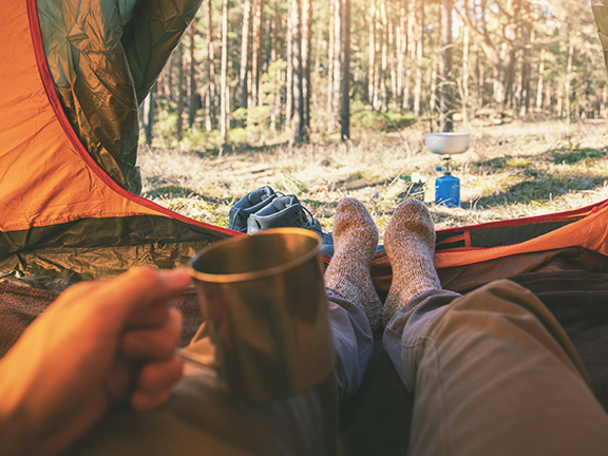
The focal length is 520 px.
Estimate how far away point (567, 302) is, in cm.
67.7
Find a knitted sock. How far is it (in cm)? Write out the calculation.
Pixel: (354, 260)
Edges: (347, 198), (374, 330)
Span in the image = sqrt((374 - 347)**2 + (330 - 198)**2) = 135 px
Actual span ~ 21.6 cm
Depth = focal length * actual span / span in the image = 520 * 21.6 / 135 = 83.2 cm
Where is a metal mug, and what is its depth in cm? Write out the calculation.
Pixel: (266, 312)
Edges: (253, 234), (283, 397)
Span in the image = sqrt((283 - 253)**2 + (397 - 234)**2) = 166 px
Actual span ~ 10.6 cm
Depth = focal length * actual span / span in the image = 520 * 10.6 / 166 = 33.2 cm
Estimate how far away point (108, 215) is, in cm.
85.4
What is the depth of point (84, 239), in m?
0.86
